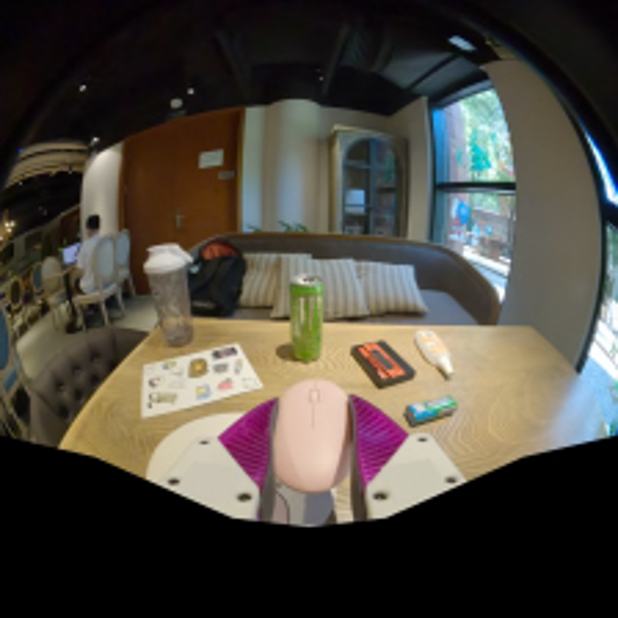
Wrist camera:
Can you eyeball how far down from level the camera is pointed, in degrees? 24
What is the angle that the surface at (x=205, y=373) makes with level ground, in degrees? 1
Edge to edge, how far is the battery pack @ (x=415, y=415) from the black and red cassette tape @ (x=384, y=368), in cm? 6.6
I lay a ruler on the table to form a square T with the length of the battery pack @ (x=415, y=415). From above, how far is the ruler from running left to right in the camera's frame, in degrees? 83
